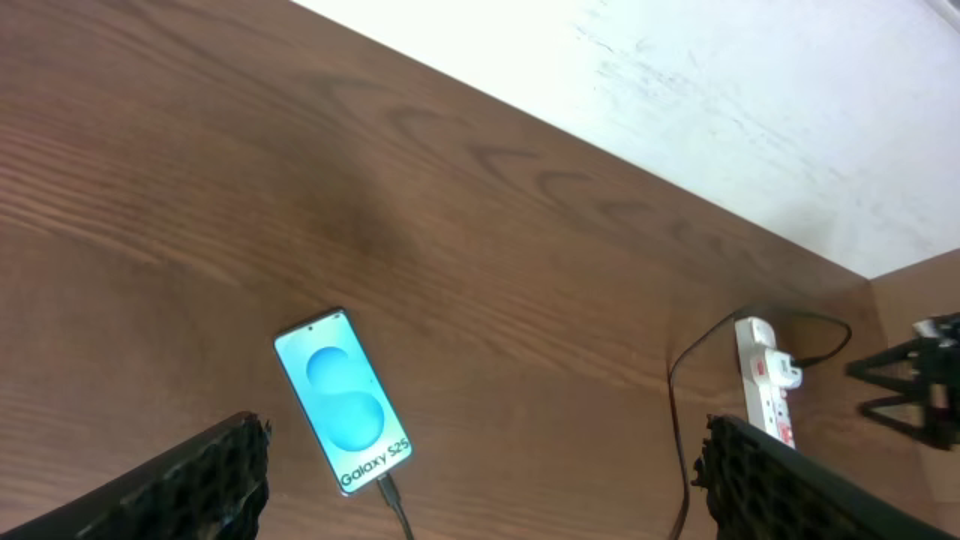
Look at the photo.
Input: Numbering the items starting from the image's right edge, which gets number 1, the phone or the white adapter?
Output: the white adapter
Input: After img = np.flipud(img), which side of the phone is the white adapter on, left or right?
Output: right
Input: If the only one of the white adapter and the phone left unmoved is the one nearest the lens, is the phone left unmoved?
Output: yes
